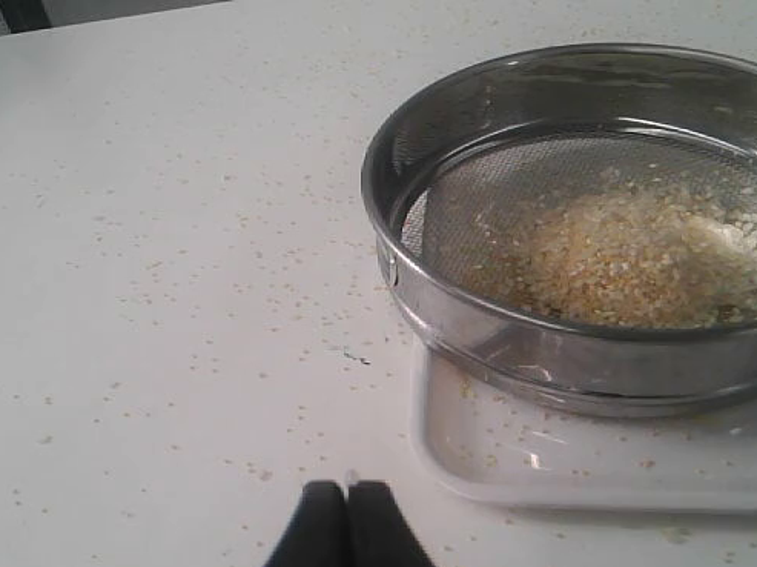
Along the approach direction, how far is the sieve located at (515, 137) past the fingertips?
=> 30.3 cm
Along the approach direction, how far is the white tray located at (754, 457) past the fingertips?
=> 13.1 cm
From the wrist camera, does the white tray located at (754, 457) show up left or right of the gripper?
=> Right
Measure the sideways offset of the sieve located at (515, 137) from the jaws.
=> Right by 9.2 cm
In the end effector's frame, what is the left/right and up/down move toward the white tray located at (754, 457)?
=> Right by 14.3 cm, down by 6.0 cm
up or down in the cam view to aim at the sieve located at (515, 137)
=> Up
